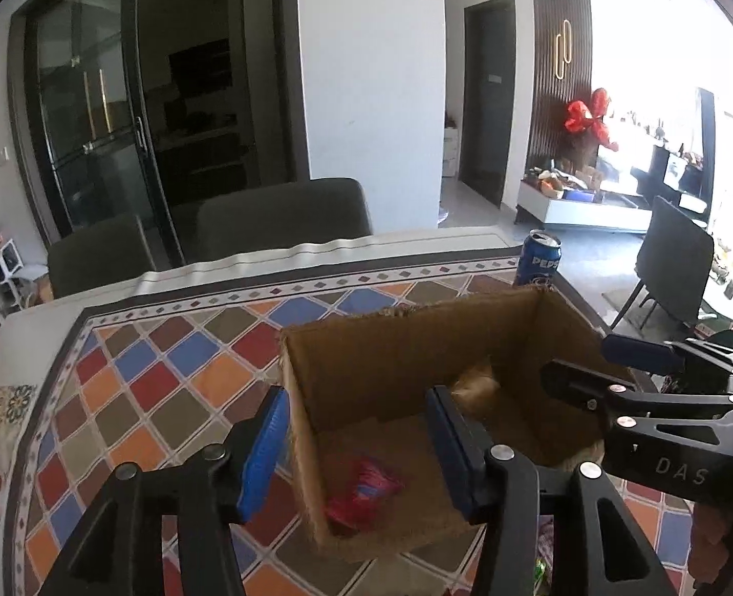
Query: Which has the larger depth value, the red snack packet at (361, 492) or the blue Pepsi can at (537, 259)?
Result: the blue Pepsi can
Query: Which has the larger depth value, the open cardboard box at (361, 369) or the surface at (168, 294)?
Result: the surface at (168, 294)
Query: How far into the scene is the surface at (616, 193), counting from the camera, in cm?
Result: 227 cm
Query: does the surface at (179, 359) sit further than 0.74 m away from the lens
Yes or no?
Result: no
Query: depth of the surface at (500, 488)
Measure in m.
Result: 0.06 m
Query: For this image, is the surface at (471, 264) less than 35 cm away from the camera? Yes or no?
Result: no
